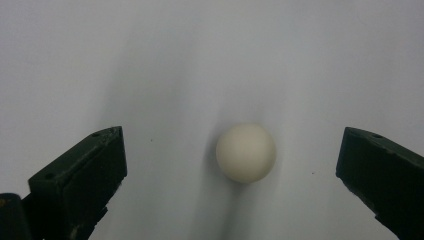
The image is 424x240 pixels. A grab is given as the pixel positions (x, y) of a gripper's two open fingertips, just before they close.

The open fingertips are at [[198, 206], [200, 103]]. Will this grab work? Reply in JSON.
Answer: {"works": false, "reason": "misses"}

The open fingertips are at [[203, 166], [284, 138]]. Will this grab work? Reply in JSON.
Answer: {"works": true}

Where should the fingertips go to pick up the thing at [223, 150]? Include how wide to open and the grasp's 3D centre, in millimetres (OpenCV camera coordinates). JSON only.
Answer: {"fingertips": [[223, 118], [268, 191]], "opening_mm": 62, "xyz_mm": [24, 25, 159]}

